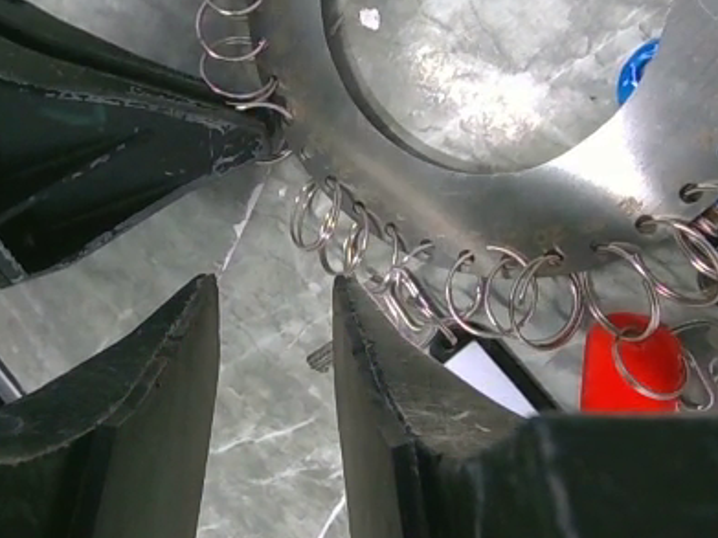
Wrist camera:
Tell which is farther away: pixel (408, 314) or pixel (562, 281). pixel (408, 314)
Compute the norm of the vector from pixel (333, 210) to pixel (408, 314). 3.8 cm
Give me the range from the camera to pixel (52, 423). 7.4 cm
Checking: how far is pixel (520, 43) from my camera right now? 17.1 cm
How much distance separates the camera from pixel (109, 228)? 20.2 cm
